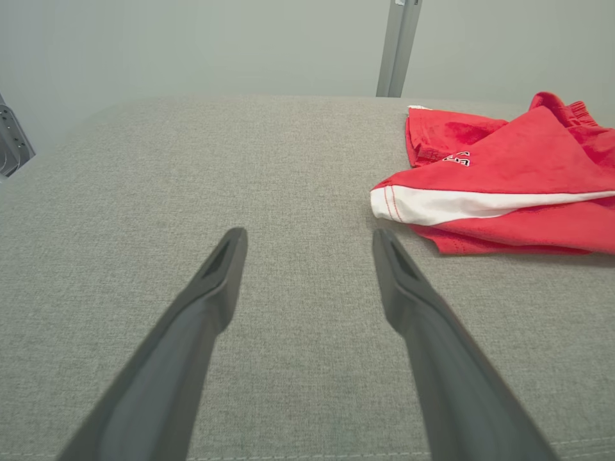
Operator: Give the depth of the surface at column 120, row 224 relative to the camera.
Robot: 25 cm
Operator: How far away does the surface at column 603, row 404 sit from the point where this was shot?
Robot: 18 cm
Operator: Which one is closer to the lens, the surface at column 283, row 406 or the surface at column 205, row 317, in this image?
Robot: the surface at column 205, row 317
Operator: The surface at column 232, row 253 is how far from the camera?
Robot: 9 cm
